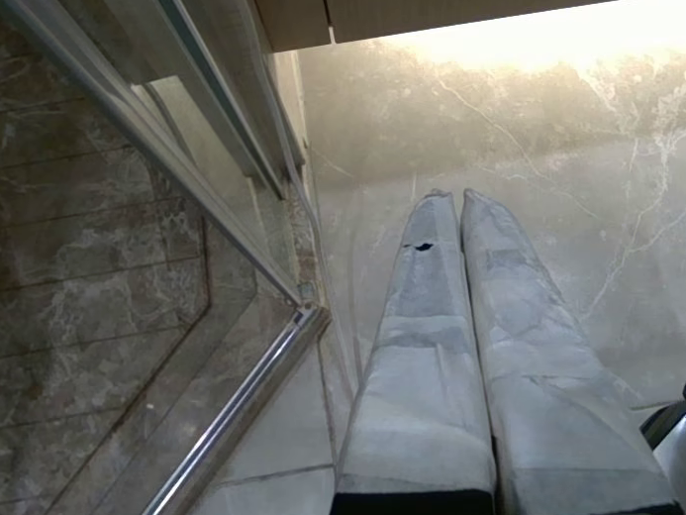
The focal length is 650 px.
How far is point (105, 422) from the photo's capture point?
0.579 metres

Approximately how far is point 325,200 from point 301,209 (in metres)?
0.036

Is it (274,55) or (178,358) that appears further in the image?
(178,358)

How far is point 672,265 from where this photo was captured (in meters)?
0.571

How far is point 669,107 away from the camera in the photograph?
0.608m

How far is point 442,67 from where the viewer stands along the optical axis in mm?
648

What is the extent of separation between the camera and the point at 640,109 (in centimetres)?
61.1

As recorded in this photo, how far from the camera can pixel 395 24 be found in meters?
0.487

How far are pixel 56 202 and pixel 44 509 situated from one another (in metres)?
0.273

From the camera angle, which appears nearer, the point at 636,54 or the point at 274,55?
the point at 274,55

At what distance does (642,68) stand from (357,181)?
0.308m

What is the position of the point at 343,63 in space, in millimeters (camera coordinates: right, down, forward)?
(1, -201, 666)

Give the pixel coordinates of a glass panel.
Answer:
(64, 206)

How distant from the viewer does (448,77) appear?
2.116ft

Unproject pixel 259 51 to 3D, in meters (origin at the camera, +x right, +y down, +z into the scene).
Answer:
(-0.058, -0.145, 0.459)

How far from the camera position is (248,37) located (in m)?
0.432

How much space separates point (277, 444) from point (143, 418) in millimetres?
117

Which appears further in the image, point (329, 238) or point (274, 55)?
point (329, 238)
